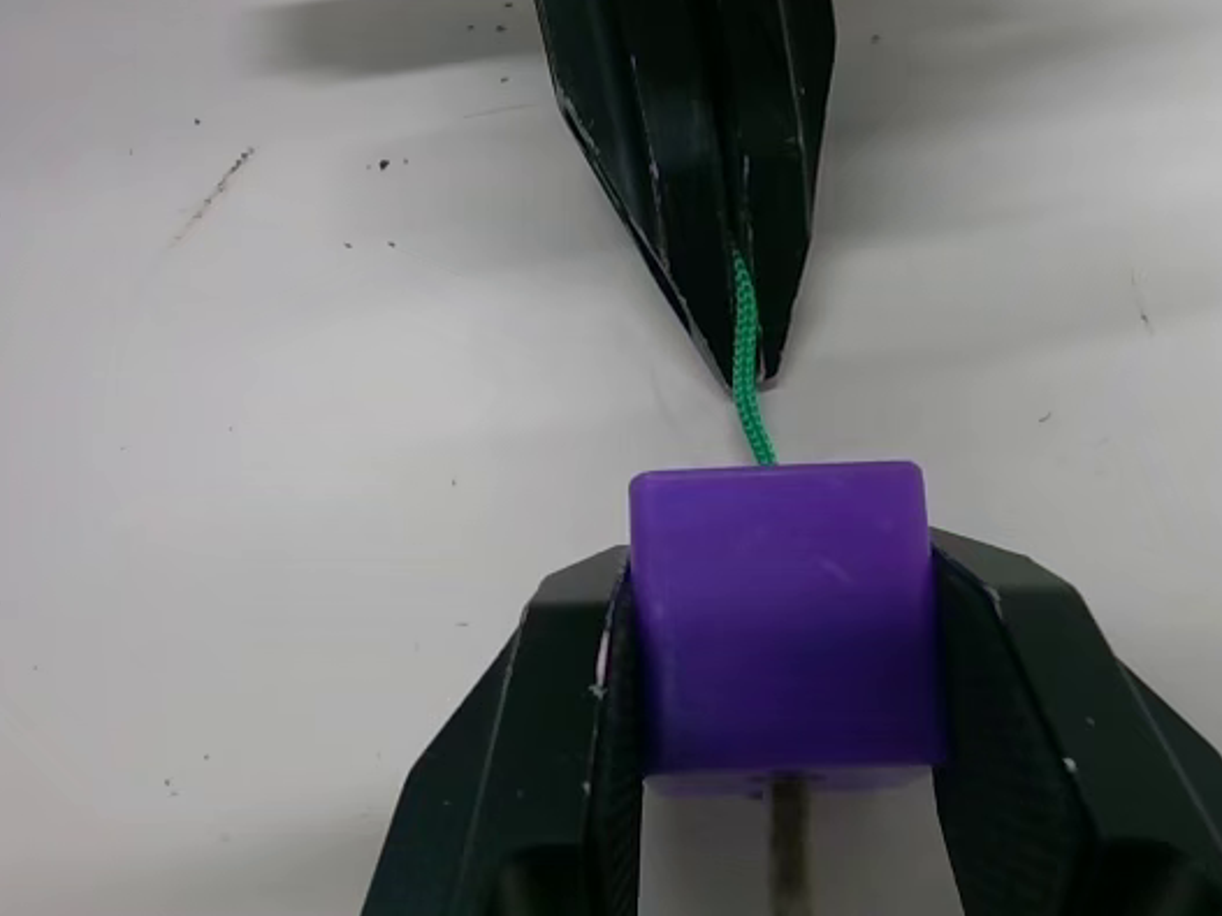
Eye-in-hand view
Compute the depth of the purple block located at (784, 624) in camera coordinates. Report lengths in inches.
around 3.2in
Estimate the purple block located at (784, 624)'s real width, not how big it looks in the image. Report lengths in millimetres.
around 26mm
